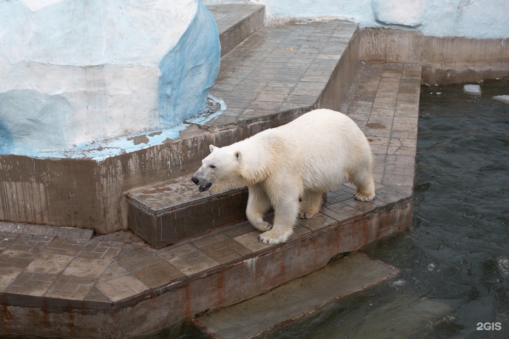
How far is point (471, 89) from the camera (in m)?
11.578
